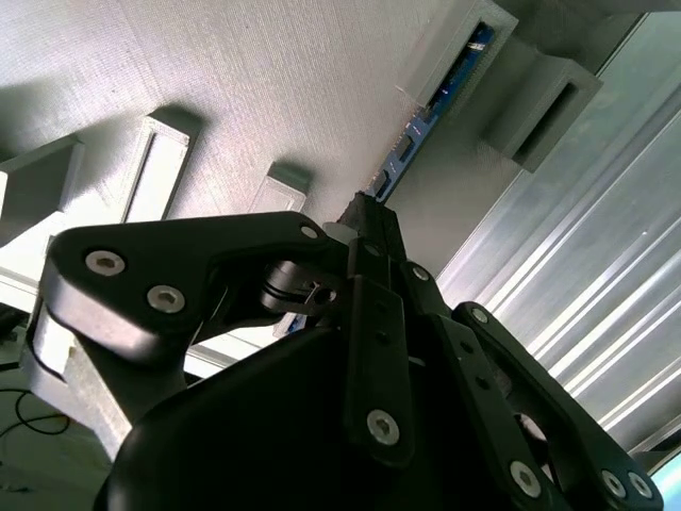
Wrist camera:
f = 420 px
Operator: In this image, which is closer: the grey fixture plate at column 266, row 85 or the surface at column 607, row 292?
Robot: the grey fixture plate at column 266, row 85
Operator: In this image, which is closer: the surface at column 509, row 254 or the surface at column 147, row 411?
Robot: the surface at column 147, row 411
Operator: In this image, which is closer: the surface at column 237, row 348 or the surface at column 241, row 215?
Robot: the surface at column 241, row 215
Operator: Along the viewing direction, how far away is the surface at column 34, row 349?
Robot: 0.080 metres
